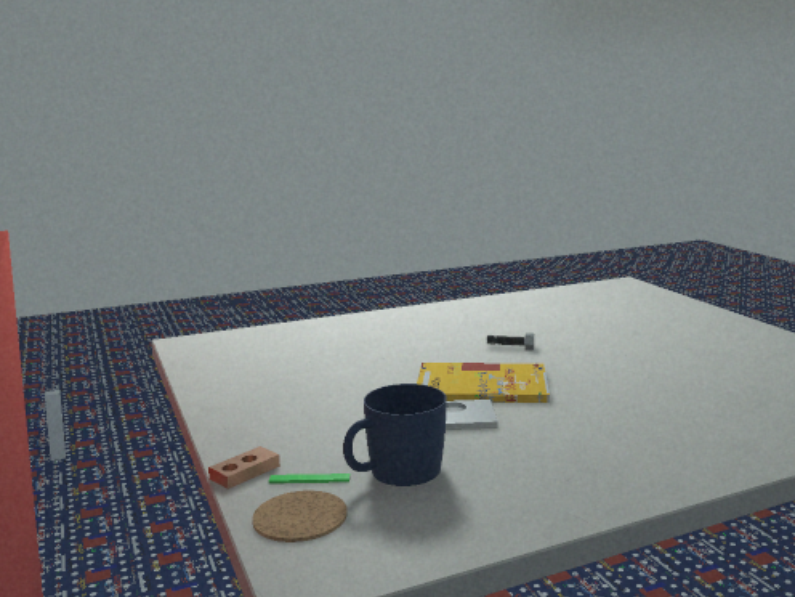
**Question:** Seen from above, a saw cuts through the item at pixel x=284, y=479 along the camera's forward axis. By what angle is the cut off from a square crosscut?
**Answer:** 3°

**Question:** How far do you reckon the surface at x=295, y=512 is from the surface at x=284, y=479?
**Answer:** 7.7 cm

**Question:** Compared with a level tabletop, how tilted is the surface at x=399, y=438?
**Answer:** 86°

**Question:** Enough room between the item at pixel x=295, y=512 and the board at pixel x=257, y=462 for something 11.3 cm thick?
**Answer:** no

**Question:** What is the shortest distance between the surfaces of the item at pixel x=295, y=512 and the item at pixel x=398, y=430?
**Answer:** 3.2 cm

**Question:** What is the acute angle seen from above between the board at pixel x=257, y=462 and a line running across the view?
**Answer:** 46°

